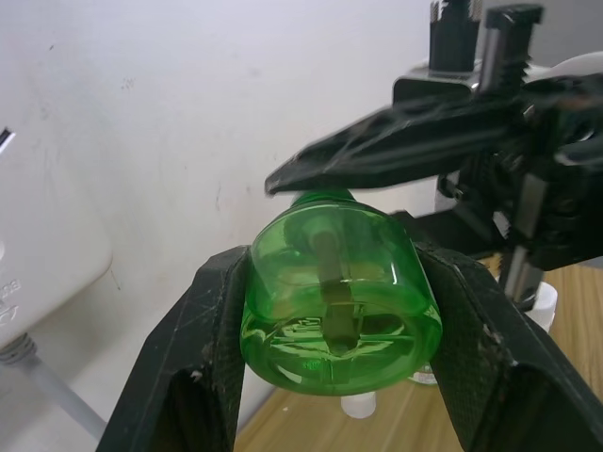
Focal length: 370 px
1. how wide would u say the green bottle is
Approximately 3.9 centimetres.
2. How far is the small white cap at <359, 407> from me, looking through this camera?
Approximately 26.3 centimetres.
